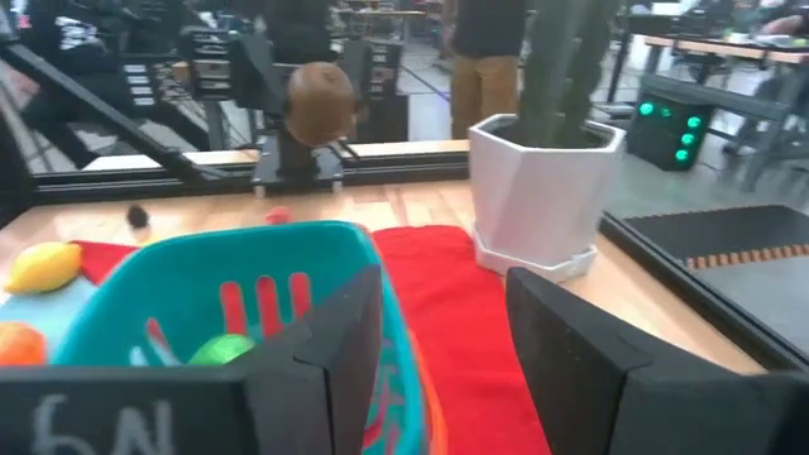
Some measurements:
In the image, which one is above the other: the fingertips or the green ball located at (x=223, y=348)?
the fingertips
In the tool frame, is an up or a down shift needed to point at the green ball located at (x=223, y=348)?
down
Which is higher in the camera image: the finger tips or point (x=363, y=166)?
point (x=363, y=166)
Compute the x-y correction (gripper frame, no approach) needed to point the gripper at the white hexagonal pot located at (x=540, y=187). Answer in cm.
right by 10.8cm and down by 3.9cm
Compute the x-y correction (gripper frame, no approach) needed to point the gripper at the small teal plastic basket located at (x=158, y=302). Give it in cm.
left by 18.1cm and down by 9.4cm
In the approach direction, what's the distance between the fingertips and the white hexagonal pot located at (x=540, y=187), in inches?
~9.8in
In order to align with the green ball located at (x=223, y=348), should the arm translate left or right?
left
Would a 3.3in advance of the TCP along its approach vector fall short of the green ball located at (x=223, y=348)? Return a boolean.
true
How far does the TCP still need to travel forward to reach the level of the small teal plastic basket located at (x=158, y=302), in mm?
~151mm
